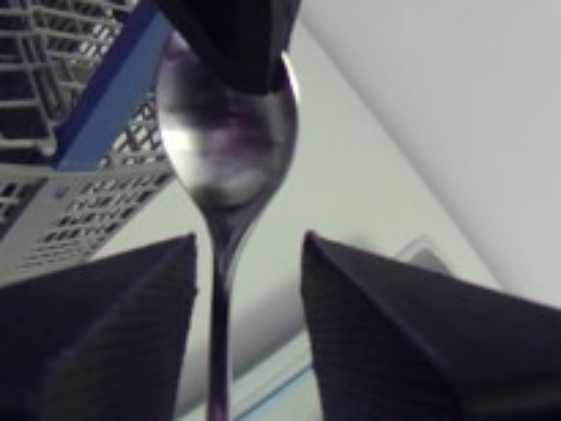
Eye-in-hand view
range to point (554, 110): 65.6 cm
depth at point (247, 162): 11.4 cm
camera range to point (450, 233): 70.7 cm
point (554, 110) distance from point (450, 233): 18.5 cm
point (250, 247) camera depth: 45.9 cm
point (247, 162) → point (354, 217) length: 47.7 cm
